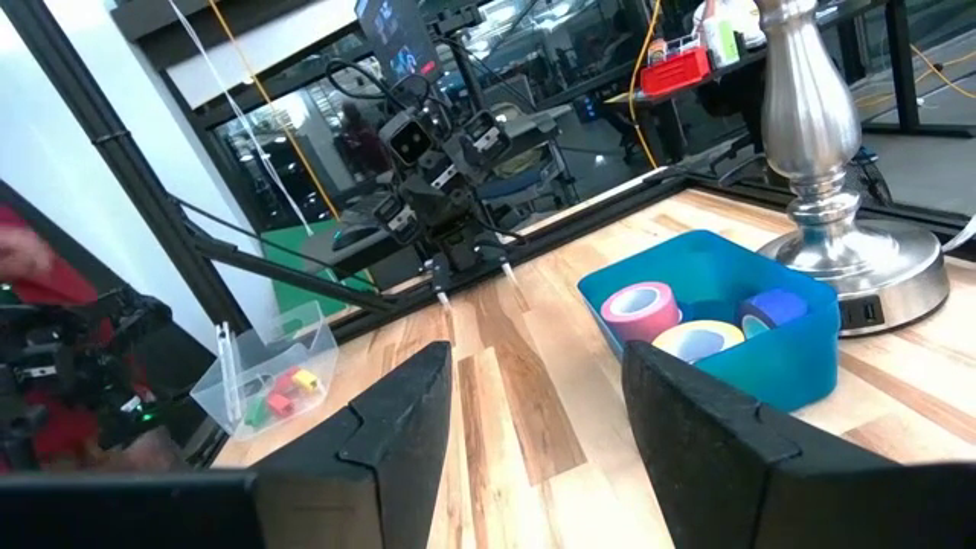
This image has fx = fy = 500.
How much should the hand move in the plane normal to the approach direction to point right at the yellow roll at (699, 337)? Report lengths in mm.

In the tool frame, pointing the fingers straight at the yellow roll at (699, 337) calls for a shift of 124 millimeters right and 100 millimeters down.

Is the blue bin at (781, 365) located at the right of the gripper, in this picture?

yes

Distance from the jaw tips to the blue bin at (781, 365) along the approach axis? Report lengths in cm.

The blue bin at (781, 365): 15.6 centimeters.

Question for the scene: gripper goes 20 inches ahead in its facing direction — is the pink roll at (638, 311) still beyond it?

no

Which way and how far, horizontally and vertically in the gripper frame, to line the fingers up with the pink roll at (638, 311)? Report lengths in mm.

In the gripper's own frame, pointing the fingers straight at the pink roll at (638, 311) calls for a shift of 89 millimeters right and 92 millimeters down.

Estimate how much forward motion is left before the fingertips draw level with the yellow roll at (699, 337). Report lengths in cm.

20.4 centimeters.

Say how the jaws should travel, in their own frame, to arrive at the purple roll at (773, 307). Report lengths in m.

Move 0.181 meters right, 0.085 meters down and 0.221 meters forward.

